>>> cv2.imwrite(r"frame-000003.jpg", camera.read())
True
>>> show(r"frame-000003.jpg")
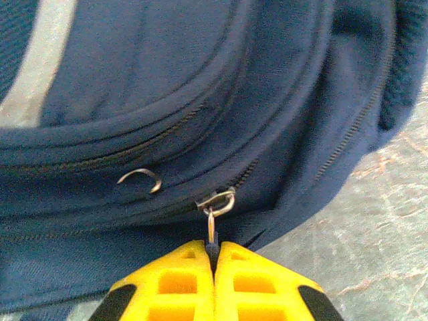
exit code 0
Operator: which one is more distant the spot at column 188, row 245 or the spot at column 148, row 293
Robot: spot at column 188, row 245
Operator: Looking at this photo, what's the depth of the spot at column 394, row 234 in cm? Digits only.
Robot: 16.1
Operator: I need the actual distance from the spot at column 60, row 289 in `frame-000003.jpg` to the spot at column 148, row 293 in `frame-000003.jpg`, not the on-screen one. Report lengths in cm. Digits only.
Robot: 13.0
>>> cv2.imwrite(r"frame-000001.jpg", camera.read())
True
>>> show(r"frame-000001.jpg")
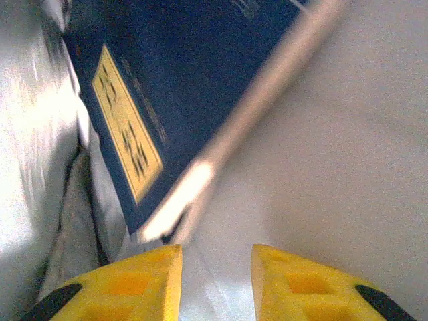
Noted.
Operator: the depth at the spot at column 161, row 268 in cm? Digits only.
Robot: 7.3
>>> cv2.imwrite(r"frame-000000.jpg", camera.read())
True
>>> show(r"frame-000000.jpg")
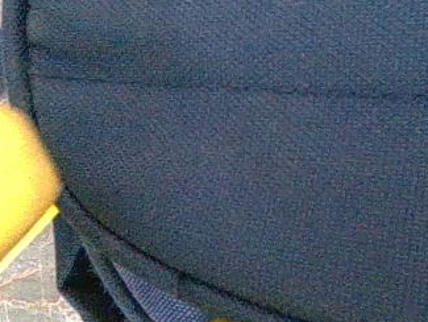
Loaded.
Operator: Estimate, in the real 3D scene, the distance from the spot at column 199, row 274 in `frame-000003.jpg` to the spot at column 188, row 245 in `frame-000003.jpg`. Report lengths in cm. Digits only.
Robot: 1.7
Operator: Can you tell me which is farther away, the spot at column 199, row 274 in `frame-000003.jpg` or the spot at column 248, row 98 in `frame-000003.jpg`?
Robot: spot at column 248, row 98 in `frame-000003.jpg`
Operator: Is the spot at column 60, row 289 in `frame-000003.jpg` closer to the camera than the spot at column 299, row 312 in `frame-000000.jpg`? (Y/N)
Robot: N
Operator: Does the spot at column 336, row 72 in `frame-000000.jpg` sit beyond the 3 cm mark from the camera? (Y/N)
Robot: Y
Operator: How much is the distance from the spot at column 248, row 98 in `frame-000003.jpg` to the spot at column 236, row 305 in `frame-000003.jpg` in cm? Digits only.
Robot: 9.7
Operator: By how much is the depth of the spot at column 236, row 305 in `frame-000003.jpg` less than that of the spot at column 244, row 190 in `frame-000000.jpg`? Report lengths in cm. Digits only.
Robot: 2.1
